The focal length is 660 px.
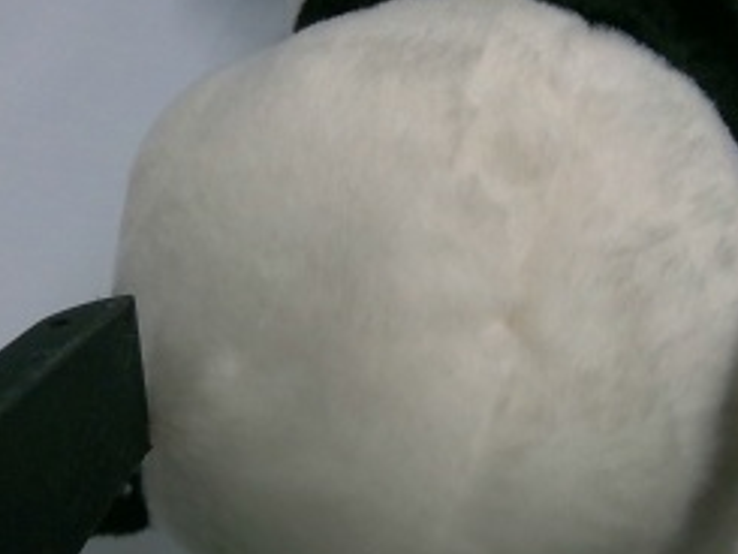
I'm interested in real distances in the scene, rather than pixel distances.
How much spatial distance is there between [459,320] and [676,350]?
2.7cm

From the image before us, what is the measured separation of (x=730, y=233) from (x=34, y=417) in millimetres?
82

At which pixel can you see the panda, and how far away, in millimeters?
(459, 338), 74 millimeters

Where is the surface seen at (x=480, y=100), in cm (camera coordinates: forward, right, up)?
(8.1, 1.4, 2.2)

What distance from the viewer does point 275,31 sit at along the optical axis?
0.903 feet

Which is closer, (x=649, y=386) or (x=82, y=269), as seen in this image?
(x=649, y=386)

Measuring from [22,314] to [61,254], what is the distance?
0.074 ft

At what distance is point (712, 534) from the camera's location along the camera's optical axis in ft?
0.268

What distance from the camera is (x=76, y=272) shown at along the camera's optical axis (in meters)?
0.200

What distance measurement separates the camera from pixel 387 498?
7.6 cm

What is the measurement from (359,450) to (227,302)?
0.024m

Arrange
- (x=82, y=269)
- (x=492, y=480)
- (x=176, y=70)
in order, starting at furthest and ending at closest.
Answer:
(x=176, y=70)
(x=82, y=269)
(x=492, y=480)

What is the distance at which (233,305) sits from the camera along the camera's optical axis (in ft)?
0.266

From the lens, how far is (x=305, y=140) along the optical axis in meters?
0.082

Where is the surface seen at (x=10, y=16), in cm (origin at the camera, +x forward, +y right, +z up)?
(25.7, -13.9, 10.1)

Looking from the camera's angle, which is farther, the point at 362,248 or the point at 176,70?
the point at 176,70

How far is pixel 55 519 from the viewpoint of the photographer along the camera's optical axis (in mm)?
67

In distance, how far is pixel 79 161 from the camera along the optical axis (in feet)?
0.733
